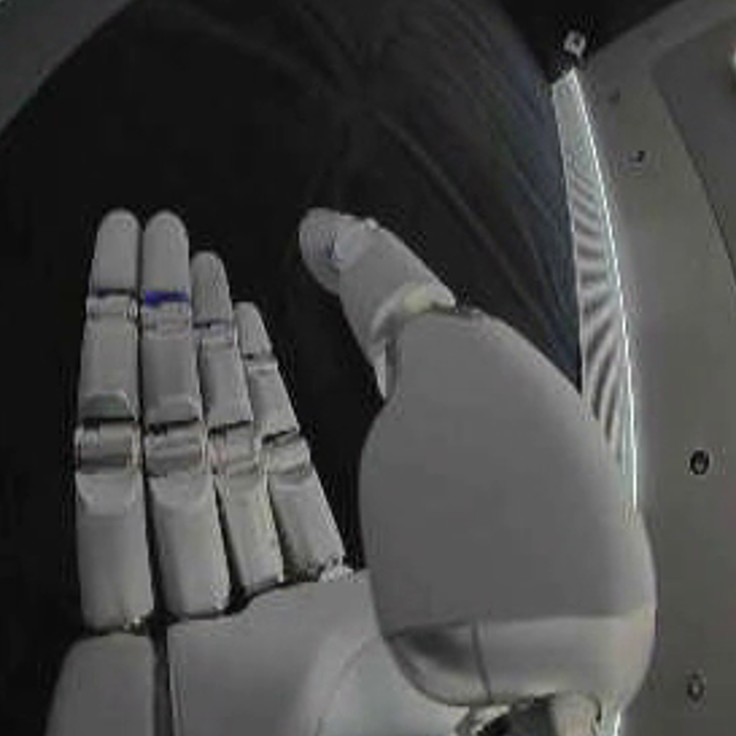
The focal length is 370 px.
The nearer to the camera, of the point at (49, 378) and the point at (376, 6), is the point at (49, 378).
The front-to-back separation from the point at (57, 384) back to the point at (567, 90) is 70 in.
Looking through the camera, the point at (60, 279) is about 15 in away.
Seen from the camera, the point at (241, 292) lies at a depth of 22 in.
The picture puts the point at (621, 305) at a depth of 58 in.
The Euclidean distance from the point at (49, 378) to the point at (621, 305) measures 77 in.
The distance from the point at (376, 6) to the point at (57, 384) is 48 in.
